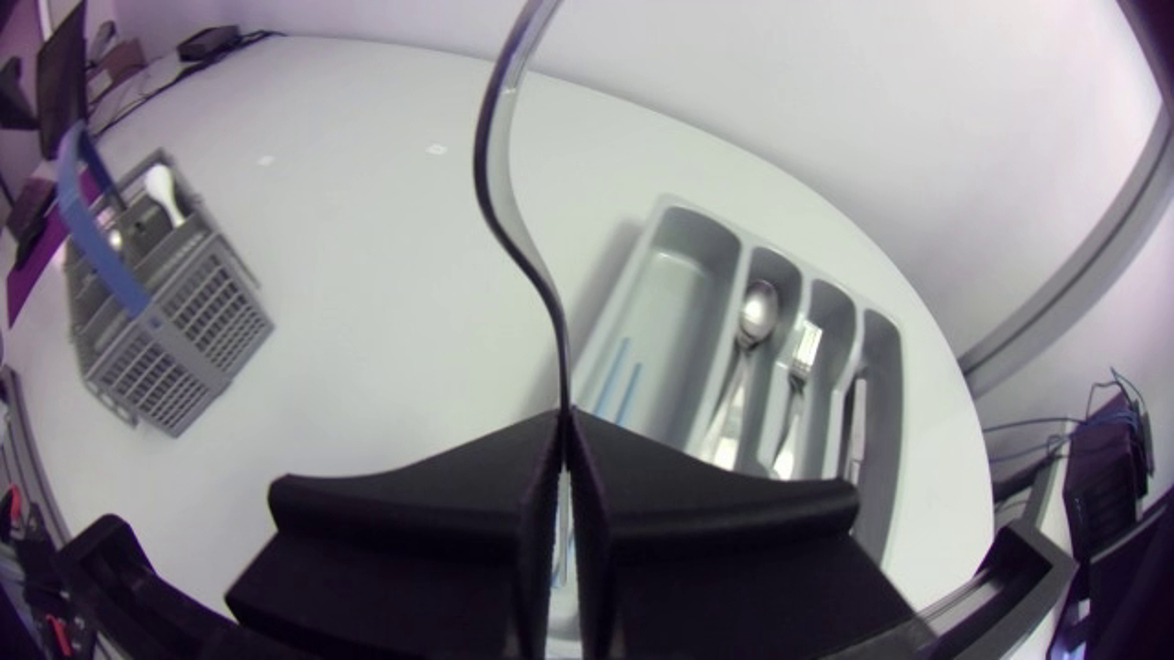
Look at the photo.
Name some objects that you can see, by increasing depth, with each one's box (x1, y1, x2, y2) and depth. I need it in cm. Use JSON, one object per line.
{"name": "gray cutlery tray", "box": [572, 198, 904, 561], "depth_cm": 32.8}
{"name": "silver spoon", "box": [703, 280, 778, 469], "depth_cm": 34.2}

